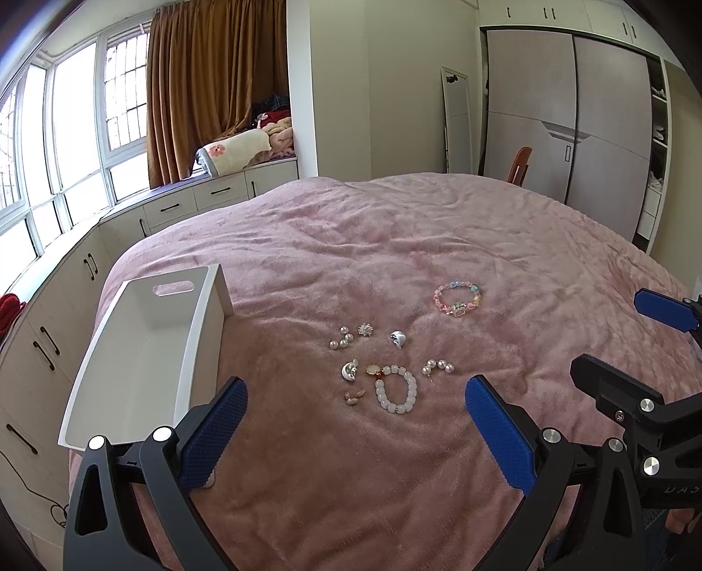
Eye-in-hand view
Prompt: How far off is the white tray seen at (145,351) from the pink bedspread seen at (395,245)?
A: 50.7 cm
B: 83.2 cm
Response: A

Prompt: Please give distance of the spot at pixel (478,370) from the spot at pixel (345,257).
A: 62.5 cm
B: 34.0 cm
Response: B

Prompt: Calculate the distance from the spot at pixel (288,377) to the spot at pixel (395,227).
A: 38.9 cm
B: 21.8 cm
C: 69.6 cm
Response: A

Prompt: Distance, the spot at pixel (490,477) to the spot at pixel (301,161)?
A: 184.4 cm
B: 74.4 cm
C: 47.3 cm
D: 117.1 cm
Response: A

